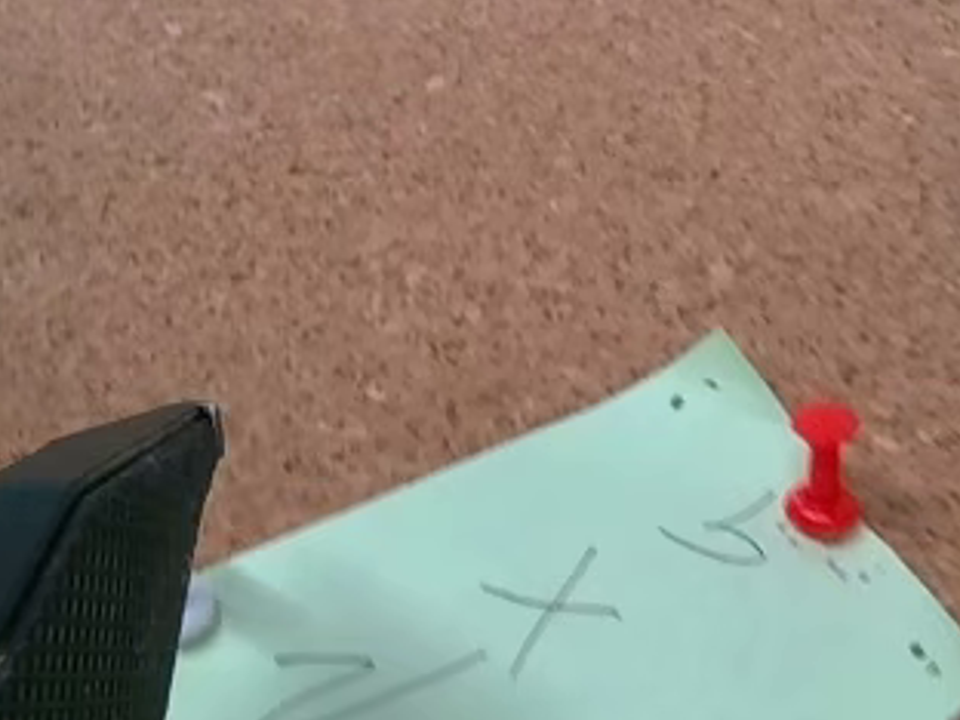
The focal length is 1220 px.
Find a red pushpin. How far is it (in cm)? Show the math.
Position in the image: (823, 506)
Edge pixels: (823, 404), (823, 540)
Size in pixels = 540 − 404 = 136 px
Physical size ≈ 1.5 cm
Depth = focal length × physical size / size in pixels = 1220 × 1.5 / 136 = 13.5 cm
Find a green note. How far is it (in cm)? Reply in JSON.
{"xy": [481, 706], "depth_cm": 12.0}
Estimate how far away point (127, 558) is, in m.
0.08
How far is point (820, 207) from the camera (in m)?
0.17
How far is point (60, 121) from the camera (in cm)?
19.9
